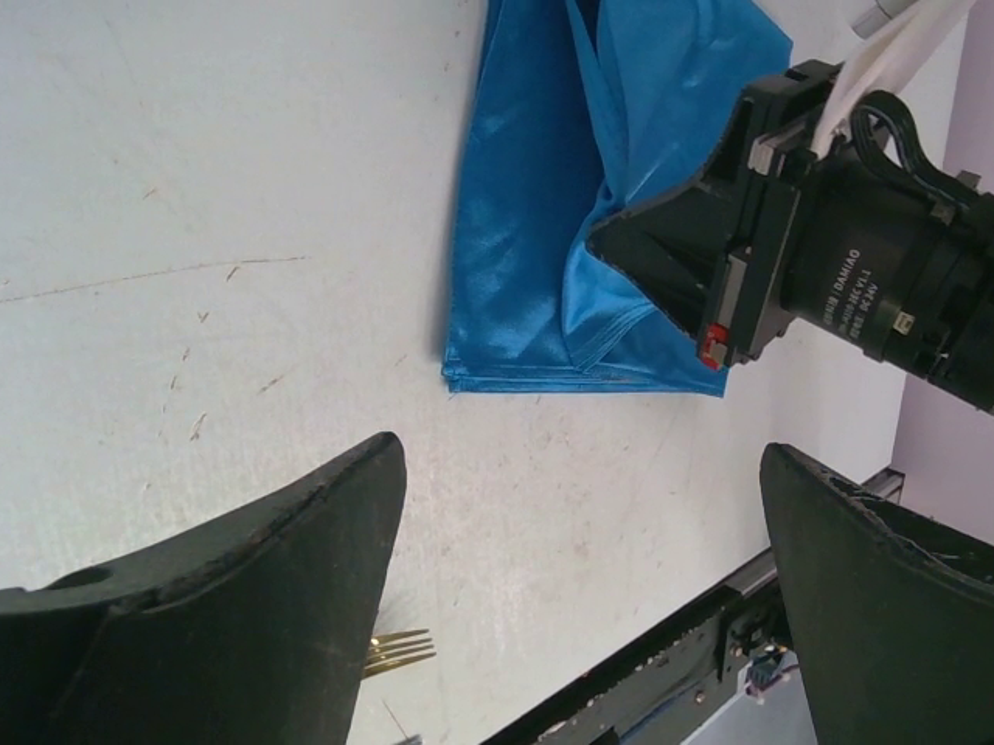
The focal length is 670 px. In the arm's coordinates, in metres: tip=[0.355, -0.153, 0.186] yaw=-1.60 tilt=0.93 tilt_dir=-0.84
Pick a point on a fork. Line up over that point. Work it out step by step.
Fork: at (406, 647)
Where the gripper would land: (277, 330)
Gap right in the image: about 0.040 m
Gap up in the image: about -0.176 m
Image right, in the arm's axes = (cos(yaw), sin(yaw)) = (cos(-1.60), sin(-1.60)) = (-0.029, -1.000)
Image up, in the arm's axes = (-sin(yaw), cos(yaw)) = (1.000, -0.029)
Move = gap right * image right + gap up * image up = 0.040 * (-0.029, -1.000) + (-0.176) * (1.000, -0.029) = (-0.177, -0.035) m
Target = tip + move = (0.355, -0.153) + (-0.177, -0.035) = (0.178, -0.188) m
Length of the move = sqrt((-0.177)^2 + (-0.035)^2) = 0.180 m
Lined up to begin with (within 0.02 m)? 0.180 >= 0.02, so no
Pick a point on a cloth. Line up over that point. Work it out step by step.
Cloth: at (612, 78)
Where the gripper would land: (277, 330)
Gap right in the image: about 0.192 m
Gap up in the image: about 0.111 m
Image right, in the arm's axes = (cos(yaw), sin(yaw)) = (cos(-1.60), sin(-1.60)) = (-0.029, -1.000)
Image up, in the arm's axes = (-sin(yaw), cos(yaw)) = (1.000, -0.029)
Move = gap right * image right + gap up * image up = 0.192 * (-0.029, -1.000) + 0.111 * (1.000, -0.029) = (0.105, -0.195) m
Target = tip + move = (0.355, -0.153) + (0.105, -0.195) = (0.460, -0.348) m
Length of the move = sqrt(0.105^2 + (-0.195)^2) = 0.221 m
Lined up to begin with (within 0.02 m)? 0.221 >= 0.02, so no
